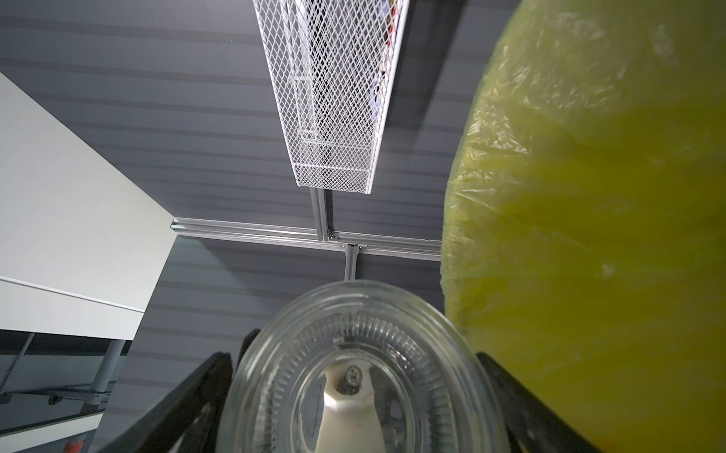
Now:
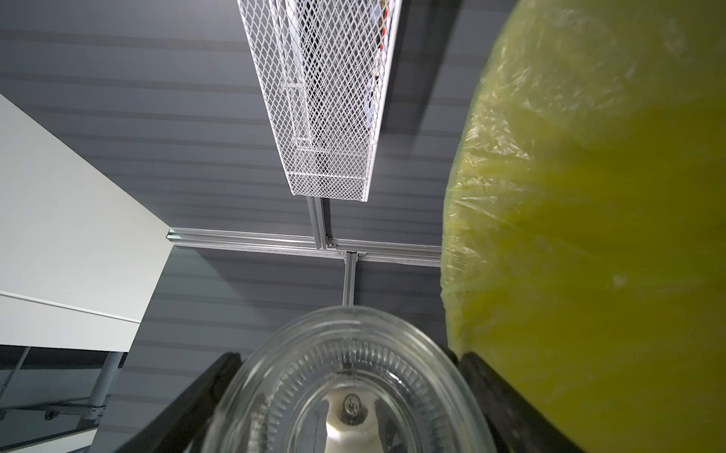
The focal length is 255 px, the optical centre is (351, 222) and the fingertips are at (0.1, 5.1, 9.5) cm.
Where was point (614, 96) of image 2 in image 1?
[607, 94]
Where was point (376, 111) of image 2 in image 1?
[381, 105]
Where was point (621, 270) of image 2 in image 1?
[611, 260]
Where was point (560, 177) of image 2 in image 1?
[556, 172]
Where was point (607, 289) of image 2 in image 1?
[597, 278]
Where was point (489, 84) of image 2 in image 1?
[491, 81]
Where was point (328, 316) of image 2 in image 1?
[335, 291]
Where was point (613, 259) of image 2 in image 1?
[604, 250]
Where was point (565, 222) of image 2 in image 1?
[559, 214]
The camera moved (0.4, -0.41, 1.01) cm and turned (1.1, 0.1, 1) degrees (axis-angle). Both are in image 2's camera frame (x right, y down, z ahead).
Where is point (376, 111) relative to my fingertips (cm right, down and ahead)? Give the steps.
Same point in image 1: (381, 105)
Lens distortion: small
Corrected for the turn = (381, 105) rotated by (-1.1, -0.1, -1) degrees = (378, 110)
Disparity in x = 378 - 376 = 2 px, too small to triangulate
Depth by eye ≈ 22.1 cm
Right of the camera ≈ 2.1 cm
Down from the camera ≈ -9.0 cm
Offset = (right, down, depth) - fingertips = (2.1, -9.0, 22.1) - (0.1, 5.1, 9.5) = (2.0, -14.1, 12.6) cm
Would the fingertips close on that exact spot? no
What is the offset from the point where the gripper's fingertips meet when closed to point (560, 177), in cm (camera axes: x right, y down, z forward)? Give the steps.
Same point in image 1: (556, 172)
Lens distortion: small
Corrected for the turn = (556, 172) rotated by (-1.1, -0.1, -1) degrees = (554, 174)
Disparity in x = 554 - 560 = -6 px, too small to triangulate
Depth by eye ≈ 16.3 cm
Right of the camera ≈ 13.4 cm
Down from the camera ≈ -2.7 cm
Offset = (right, down, depth) - fingertips = (13.4, -2.7, 16.3) - (0.1, 5.1, 9.5) = (13.3, -7.8, 6.8) cm
Would the fingertips close on that exact spot? no
